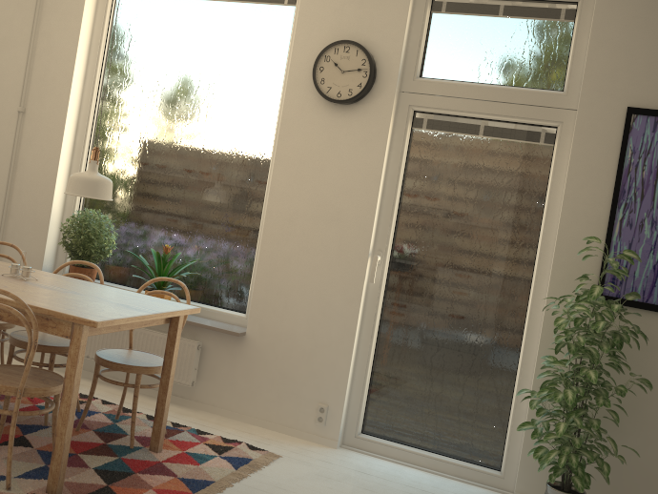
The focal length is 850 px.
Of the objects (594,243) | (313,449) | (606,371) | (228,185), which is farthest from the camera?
(228,185)

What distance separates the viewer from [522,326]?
468 cm

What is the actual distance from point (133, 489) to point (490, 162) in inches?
100

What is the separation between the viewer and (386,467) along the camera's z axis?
15.5 feet

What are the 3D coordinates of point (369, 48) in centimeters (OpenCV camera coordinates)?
(23, -115, 484)

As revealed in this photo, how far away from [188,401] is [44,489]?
1745mm

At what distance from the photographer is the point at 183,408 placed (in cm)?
515

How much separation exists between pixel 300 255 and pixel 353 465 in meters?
1.21

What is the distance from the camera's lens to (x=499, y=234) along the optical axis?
4.72 metres

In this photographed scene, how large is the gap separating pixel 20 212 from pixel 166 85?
1.34 meters

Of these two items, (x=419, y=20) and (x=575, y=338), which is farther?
(x=419, y=20)

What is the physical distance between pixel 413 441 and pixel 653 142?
2.06m

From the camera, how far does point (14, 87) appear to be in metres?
5.67

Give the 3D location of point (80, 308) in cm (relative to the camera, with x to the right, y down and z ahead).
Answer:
(-107, 27, 360)

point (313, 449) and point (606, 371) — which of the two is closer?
point (606, 371)

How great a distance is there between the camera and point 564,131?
457 cm

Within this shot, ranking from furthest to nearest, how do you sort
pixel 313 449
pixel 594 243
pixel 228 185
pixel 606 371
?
pixel 228 185, pixel 313 449, pixel 594 243, pixel 606 371

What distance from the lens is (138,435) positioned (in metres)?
4.47

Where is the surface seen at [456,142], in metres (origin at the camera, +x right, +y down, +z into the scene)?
(0.71, -0.59, 4.80)

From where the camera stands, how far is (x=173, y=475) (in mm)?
3961

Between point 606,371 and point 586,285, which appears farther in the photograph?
point 586,285

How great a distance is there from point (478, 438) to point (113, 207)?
274 centimetres

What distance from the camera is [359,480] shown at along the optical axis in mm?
4434
